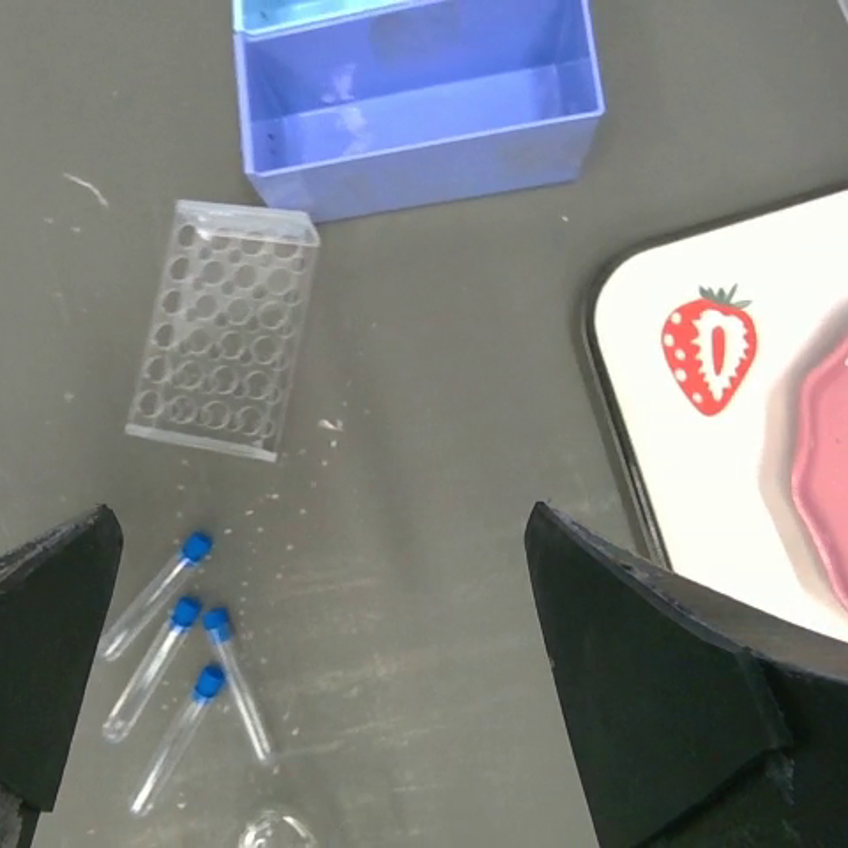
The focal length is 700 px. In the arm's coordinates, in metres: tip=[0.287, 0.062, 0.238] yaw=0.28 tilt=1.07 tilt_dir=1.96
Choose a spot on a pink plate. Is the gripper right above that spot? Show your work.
Pink plate: pixel (847, 477)
Spot straight below the gripper: (412, 546)
Offset right in the image ~ 0.207 m
Offset up in the image ~ 0.030 m
Image right, in the arm's axes = (cos(yaw), sin(yaw)) = (cos(0.28), sin(0.28)) = (0.961, 0.276)
Image up, in the arm's axes = (-sin(yaw), cos(yaw)) = (-0.276, 0.961)
Move = offset right * image right + offset up * image up = 0.207 * (0.961, 0.276) + 0.030 * (-0.276, 0.961) = (0.191, 0.086) m
Target = tip + move = (0.287, 0.062) + (0.191, 0.086) = (0.478, 0.148) m
Distance to move = sqrt(0.191**2 + 0.086**2) = 0.209 m
Lined up (within 0.02 m)? 0.209 >= 0.02, so no
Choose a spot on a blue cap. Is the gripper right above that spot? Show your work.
Blue cap: pixel (211, 679)
Spot straight below the gripper: (412, 546)
Offset right in the image ~ -0.108 m
Offset up in the image ~ -0.070 m
Image right, in the arm's axes = (cos(yaw), sin(yaw)) = (cos(0.28), sin(0.28)) = (0.961, 0.276)
Image up, in the arm's axes = (-sin(yaw), cos(yaw)) = (-0.276, 0.961)
Move = offset right * image right + offset up * image up = -0.108 * (0.961, 0.276) + (-0.070) * (-0.276, 0.961) = (-0.084, -0.097) m
Target = tip + move = (0.287, 0.062) + (-0.084, -0.097) = (0.203, -0.035) m
Distance to move = sqrt((-0.084)**2 + (-0.097)**2) = 0.128 m
Lined up (within 0.02 m)? 0.128 >= 0.02, so no
